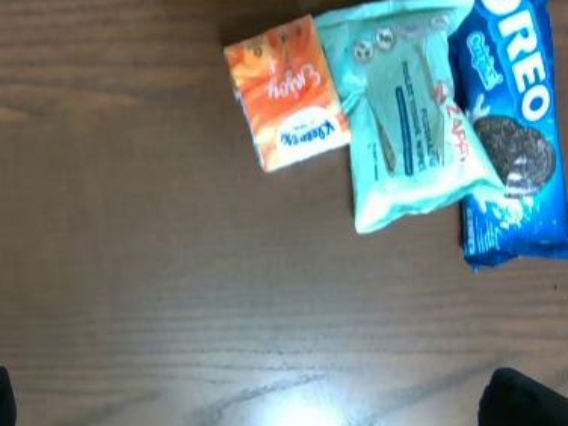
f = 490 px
What does the orange packet at (286, 91) measure across? No need to be exact.
Answer:
0.05 m.
The length of the orange packet at (286, 91) is what? No need to be exact.
Answer:
0.07 m.
